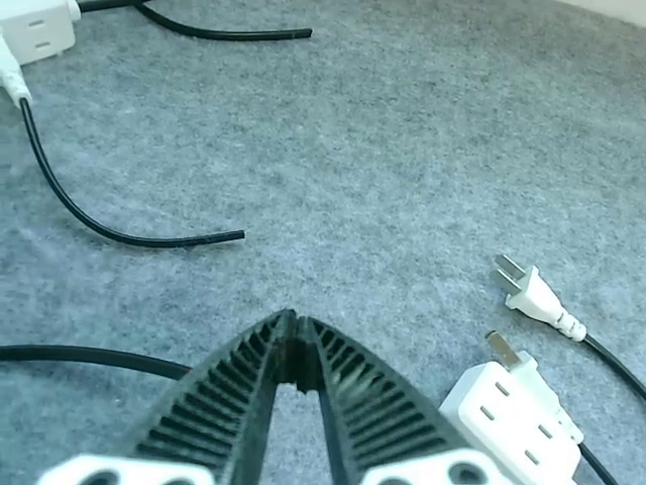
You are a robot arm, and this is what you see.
Farther one, pixel (568, 256) or pixel (92, 269)?
pixel (568, 256)
Farther one, pixel (401, 406) or the white outlet socket seen at (510, 410)?
the white outlet socket seen at (510, 410)
Farther one, pixel (566, 240) or pixel (39, 187)?
pixel (566, 240)
Farther one, pixel (242, 41) or pixel (98, 225)?
pixel (242, 41)
